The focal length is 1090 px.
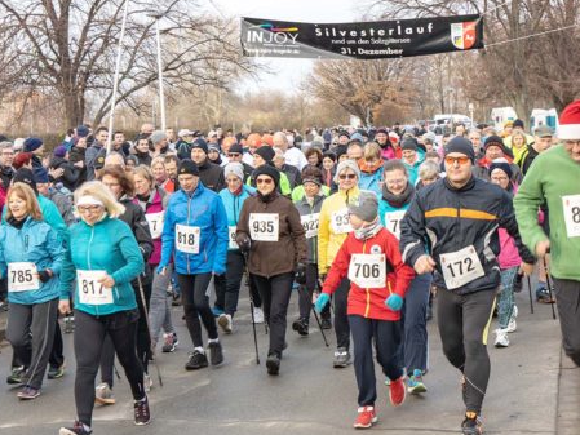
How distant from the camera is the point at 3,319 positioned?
12.6 m

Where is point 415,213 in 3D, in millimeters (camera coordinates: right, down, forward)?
(831, -26, 7255)

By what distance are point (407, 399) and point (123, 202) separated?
2852 millimetres

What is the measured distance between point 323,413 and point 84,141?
10.1 m

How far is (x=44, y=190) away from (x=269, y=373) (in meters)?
3.36

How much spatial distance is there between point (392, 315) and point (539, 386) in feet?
4.93

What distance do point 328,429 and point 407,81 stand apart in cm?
5597

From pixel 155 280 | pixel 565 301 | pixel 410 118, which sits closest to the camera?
pixel 565 301

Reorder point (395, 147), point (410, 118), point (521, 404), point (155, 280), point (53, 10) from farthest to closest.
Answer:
1. point (410, 118)
2. point (53, 10)
3. point (395, 147)
4. point (155, 280)
5. point (521, 404)

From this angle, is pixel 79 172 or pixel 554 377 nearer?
pixel 554 377

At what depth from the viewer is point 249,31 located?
23052mm

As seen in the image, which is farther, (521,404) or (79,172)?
(79,172)

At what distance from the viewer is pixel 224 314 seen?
11.7m

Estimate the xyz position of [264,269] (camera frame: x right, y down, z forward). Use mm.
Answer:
(-233, 466, 9866)

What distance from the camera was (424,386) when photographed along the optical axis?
8.47 m

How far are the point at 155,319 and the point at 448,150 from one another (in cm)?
431

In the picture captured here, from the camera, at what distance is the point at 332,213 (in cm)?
941

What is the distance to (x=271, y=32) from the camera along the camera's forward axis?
2343 centimetres

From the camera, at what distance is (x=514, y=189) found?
39.3 feet

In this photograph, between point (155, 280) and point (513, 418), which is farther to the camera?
point (155, 280)

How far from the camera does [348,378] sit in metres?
9.17

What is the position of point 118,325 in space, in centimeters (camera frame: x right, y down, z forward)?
(-121, 76, 767)

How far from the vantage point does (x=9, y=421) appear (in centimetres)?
828
